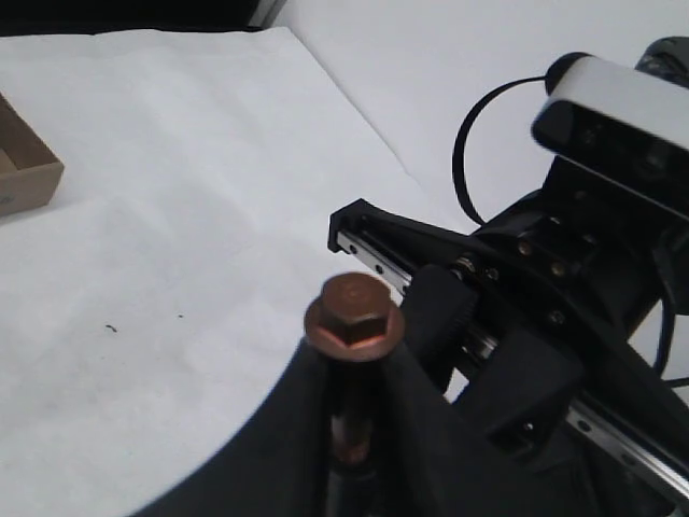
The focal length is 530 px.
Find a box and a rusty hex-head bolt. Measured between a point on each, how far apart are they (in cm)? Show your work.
Box: at (29, 167), depth ≈ 40.5 cm
Rusty hex-head bolt: at (352, 322), depth ≈ 10.0 cm
Gap across the image ≈ 24.9 cm
Depth gap = 40.5 - 10.0 = 30.5 cm
Straight-line distance = sqrt(gap across the image^2 + depth gap^2) = sqrt(24.9^2 + 30.5^2) = 39.4 cm
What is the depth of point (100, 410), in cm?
36.4
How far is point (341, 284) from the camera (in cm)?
10.7
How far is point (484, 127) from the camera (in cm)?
78.0
